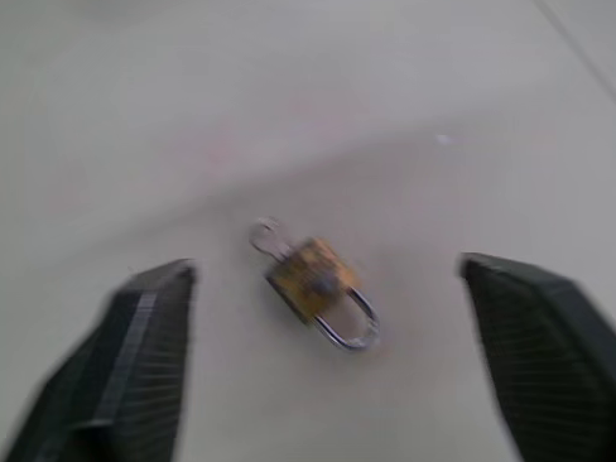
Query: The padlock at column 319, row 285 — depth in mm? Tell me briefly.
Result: 156 millimeters.
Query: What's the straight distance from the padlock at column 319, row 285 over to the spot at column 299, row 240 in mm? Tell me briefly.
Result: Around 26 millimeters, point to point.
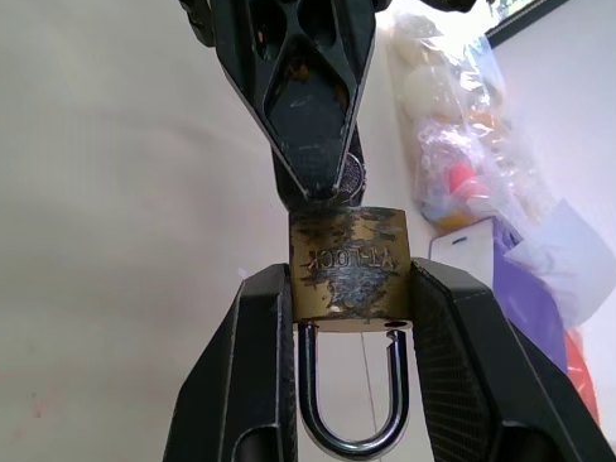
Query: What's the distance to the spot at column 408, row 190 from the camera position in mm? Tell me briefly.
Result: 455 millimeters.
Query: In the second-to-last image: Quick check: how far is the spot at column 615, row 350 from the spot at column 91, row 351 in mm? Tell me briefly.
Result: Looks like 68 millimeters.
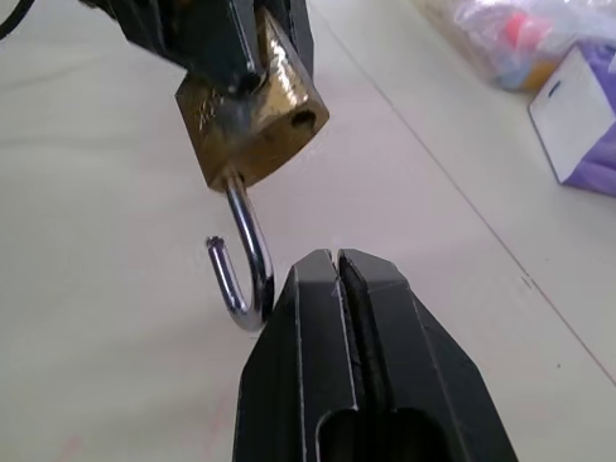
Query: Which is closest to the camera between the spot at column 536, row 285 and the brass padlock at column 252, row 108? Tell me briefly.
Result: Pretty sure it's the brass padlock at column 252, row 108.
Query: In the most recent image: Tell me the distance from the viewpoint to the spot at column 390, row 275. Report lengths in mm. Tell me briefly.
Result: About 80 millimeters from the camera.
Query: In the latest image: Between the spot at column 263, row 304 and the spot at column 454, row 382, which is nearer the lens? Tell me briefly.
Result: the spot at column 454, row 382
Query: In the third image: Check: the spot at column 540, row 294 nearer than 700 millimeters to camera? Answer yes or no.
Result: Yes.
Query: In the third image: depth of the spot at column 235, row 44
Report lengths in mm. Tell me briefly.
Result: I'd say 98 millimeters.
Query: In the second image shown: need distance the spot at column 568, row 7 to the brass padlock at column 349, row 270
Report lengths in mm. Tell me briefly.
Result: About 883 millimeters, straight-line.
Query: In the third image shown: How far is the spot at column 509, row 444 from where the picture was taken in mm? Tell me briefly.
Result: Roughly 60 millimeters from the viewpoint.
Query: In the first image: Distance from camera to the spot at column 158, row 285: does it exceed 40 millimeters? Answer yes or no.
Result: Yes.
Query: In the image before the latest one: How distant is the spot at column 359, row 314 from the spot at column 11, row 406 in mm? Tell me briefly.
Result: It comes to 117 millimeters.
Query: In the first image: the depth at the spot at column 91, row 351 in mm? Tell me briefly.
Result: Looks like 64 millimeters.
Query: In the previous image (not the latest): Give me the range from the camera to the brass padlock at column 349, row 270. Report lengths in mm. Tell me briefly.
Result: About 96 millimeters.
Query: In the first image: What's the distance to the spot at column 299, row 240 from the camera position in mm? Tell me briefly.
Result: Somewhere near 176 millimeters.
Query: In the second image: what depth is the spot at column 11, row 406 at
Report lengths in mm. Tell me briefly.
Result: Roughly 142 millimeters from the viewpoint.
